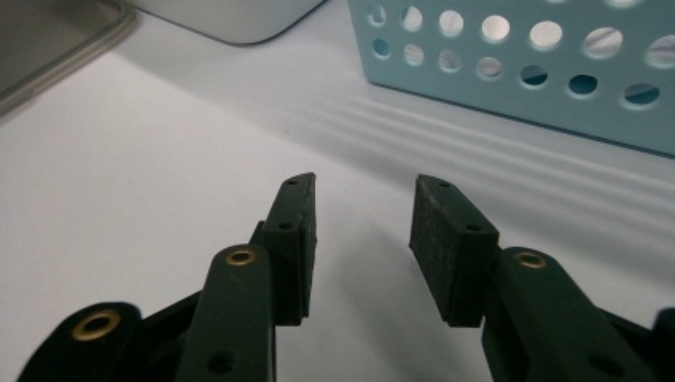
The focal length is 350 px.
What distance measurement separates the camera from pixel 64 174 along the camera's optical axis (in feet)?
0.588

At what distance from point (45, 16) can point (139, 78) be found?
0.188 metres

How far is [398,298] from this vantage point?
0.355 ft

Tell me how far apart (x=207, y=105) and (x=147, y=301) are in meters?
0.106

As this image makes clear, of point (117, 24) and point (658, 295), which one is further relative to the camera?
point (117, 24)

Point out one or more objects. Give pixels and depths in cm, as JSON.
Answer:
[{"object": "teal basket", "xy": [508, 96], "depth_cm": 12.9}]

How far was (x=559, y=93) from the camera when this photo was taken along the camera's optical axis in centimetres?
11.6

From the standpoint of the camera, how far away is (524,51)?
0.367 feet

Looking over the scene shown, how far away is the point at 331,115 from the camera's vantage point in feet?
0.531

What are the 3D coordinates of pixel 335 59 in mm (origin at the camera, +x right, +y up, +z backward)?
(-1, 71, -186)

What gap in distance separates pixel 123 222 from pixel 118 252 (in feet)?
0.051

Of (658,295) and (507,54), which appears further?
(507,54)

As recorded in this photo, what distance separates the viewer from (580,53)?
103 mm

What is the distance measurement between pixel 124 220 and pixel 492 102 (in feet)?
0.533

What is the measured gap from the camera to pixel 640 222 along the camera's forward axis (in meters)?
0.106

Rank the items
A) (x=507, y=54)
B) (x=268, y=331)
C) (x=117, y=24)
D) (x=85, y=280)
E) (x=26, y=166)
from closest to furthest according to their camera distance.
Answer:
(x=268, y=331) < (x=507, y=54) < (x=85, y=280) < (x=26, y=166) < (x=117, y=24)

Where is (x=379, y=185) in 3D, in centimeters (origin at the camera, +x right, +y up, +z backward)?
(1.7, 0.2, -13.4)

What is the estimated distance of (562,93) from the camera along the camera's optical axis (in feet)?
0.379
